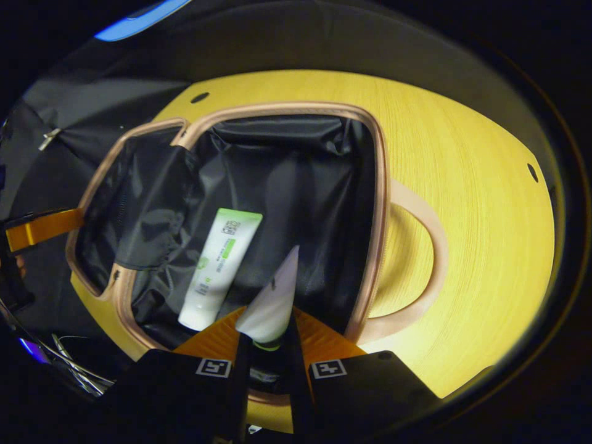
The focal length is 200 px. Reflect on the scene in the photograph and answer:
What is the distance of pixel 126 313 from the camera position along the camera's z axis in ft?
0.399

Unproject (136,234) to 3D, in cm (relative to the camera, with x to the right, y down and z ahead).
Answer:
(-15.9, 1.3, 14.9)

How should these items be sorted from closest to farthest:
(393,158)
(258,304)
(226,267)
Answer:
(258,304), (226,267), (393,158)

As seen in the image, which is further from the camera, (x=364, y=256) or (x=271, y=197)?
(x=271, y=197)

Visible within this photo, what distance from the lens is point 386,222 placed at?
121mm

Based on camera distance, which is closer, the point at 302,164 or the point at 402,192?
the point at 402,192

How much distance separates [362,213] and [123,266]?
23.0cm

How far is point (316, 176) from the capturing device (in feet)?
0.693

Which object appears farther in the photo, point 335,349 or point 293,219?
point 293,219

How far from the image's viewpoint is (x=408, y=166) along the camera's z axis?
227 millimetres

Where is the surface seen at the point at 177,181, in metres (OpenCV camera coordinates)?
(-0.134, -0.054, 0.191)

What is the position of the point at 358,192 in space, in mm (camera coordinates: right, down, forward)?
(57, -30, 168)

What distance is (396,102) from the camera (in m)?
0.266

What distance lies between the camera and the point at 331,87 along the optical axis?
0.298 meters

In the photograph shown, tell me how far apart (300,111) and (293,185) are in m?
0.099

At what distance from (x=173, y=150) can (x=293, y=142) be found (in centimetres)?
14.4

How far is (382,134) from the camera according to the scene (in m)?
0.145

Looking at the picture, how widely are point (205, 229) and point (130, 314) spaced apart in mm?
144

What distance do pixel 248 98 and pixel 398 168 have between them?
1.061ft

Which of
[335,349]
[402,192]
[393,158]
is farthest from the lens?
[393,158]

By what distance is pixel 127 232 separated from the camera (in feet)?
0.479

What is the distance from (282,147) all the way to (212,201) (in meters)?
0.117

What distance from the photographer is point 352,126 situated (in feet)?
0.588
